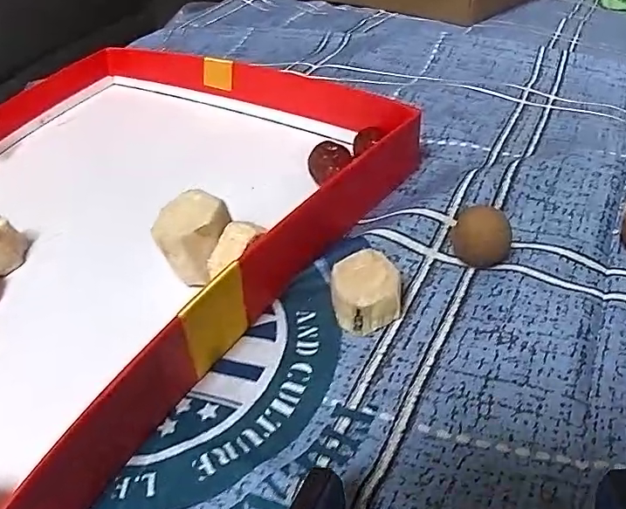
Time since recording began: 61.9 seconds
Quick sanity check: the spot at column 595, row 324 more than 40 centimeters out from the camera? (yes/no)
no
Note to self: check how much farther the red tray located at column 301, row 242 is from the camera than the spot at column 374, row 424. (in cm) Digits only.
4.3
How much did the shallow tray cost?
Can't tell from the photo
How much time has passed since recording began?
61.9 seconds have passed since recording began.
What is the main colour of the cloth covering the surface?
The cloth is mainly blue.
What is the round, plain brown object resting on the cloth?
A brown ball
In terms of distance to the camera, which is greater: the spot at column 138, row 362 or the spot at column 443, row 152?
spot at column 443, row 152
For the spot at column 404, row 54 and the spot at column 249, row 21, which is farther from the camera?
spot at column 249, row 21
